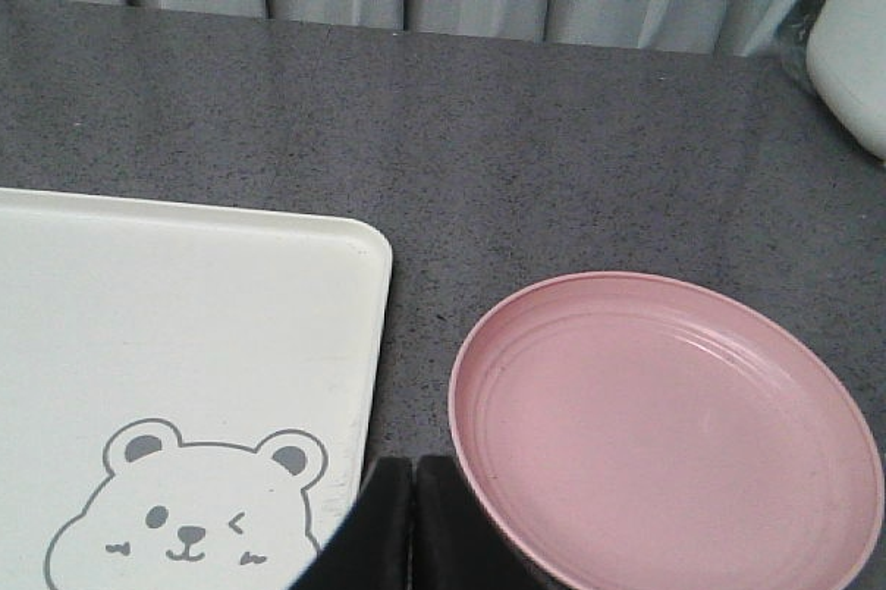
**Question:** Measured horizontally, which side edge of the photo is a longer distance from the pink plate at pixel x=672, y=455: left or right? Return JSON.
**Answer:** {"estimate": "left"}

**Question:** Trimming one side off the image so that the tray at pixel x=163, y=363 is cut out, which side goes, the right or left? Return JSON.
**Answer:** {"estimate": "left"}

**Question:** If arms enter from the left and right edges of the photo and the nearer arm always does the grasp, should the right arm take the tray at pixel x=163, y=363? Return JSON.
**Answer:** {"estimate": "no"}

